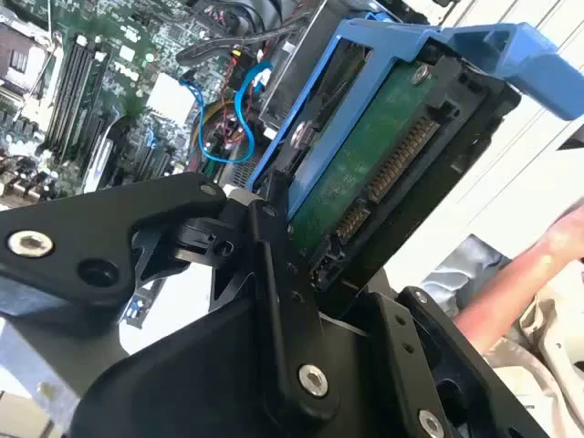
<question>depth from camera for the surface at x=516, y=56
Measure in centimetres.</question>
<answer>7.7 cm from the camera.</answer>
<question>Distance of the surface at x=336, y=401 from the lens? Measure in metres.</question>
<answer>Roughly 0.064 m from the viewpoint.</answer>
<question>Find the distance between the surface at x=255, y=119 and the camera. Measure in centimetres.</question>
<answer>I'd estimate 33.5 cm.</answer>
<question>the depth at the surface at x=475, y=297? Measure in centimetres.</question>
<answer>I'd estimate 71.8 cm.</answer>
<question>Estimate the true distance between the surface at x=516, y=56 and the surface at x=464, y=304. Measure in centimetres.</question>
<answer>~76.0 cm</answer>
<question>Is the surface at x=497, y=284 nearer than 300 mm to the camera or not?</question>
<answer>no</answer>
